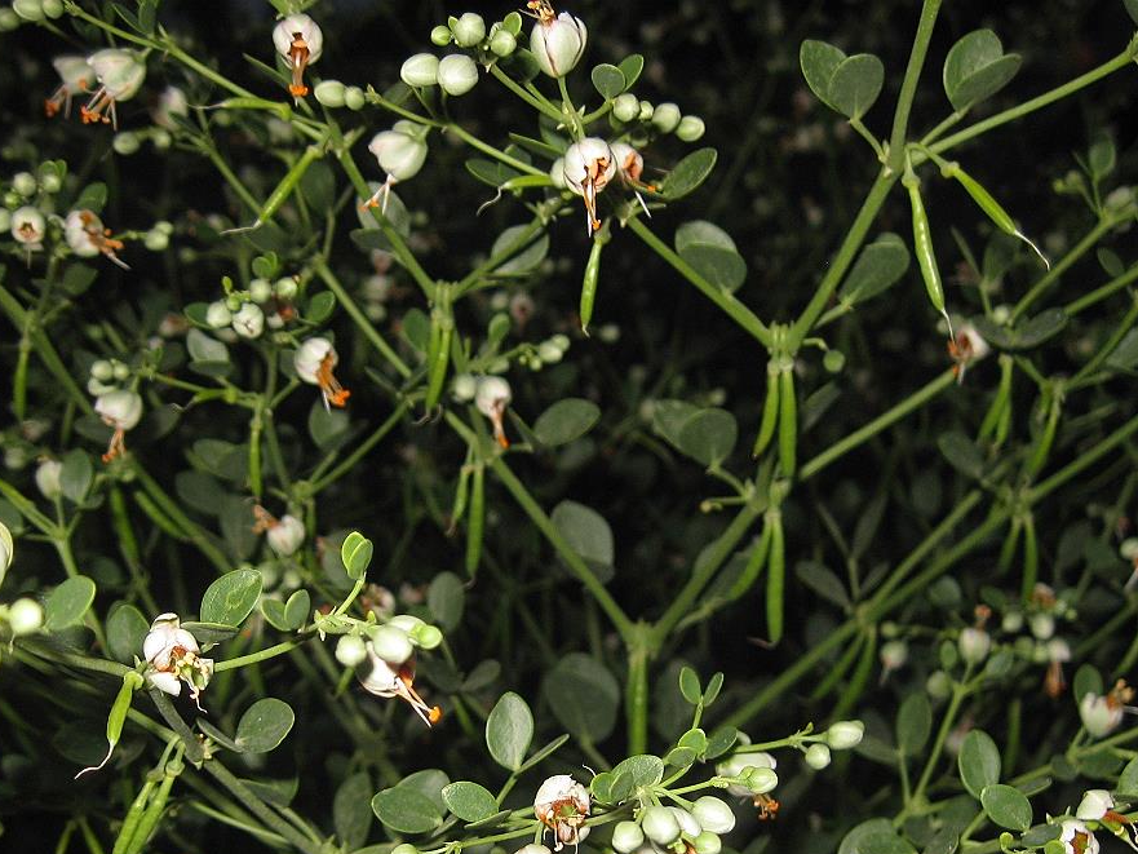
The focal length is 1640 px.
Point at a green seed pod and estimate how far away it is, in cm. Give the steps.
Pixel: (926, 248)
Endpoints: (908, 176), (948, 324)
Span in pixels = sqrt((948 - 908)**2 + (324 - 176)**2) = 153 px
Real span ~ 2.6 cm
Depth = focal length * real span / span in pixels = 1640 * 2.6 / 153 = 27.9 cm
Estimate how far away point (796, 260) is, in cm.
48.1
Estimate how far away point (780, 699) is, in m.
0.413
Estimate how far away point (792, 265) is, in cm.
48.0
